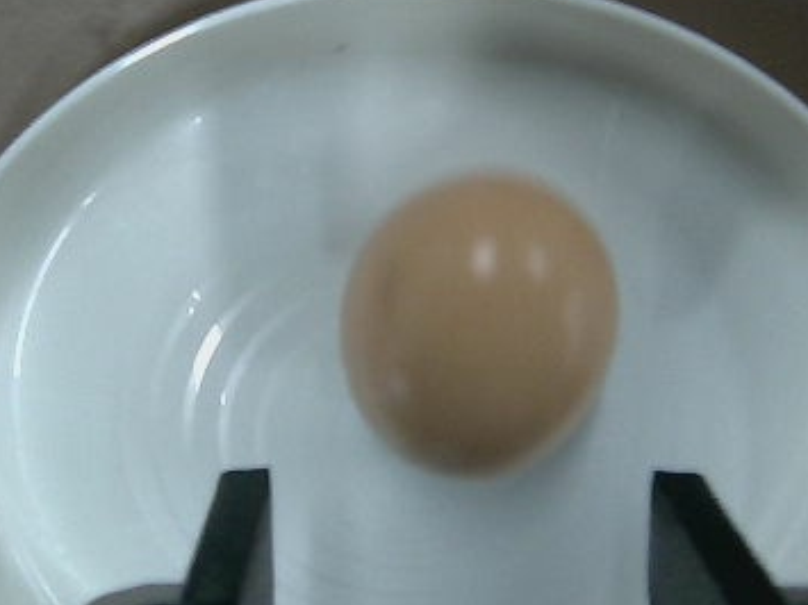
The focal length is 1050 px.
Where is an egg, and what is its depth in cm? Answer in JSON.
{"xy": [483, 317], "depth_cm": 18.4}
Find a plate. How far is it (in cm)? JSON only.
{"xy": [78, 321], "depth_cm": 19.2}
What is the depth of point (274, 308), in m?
0.19
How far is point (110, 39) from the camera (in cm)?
17.9
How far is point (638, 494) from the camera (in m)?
0.21
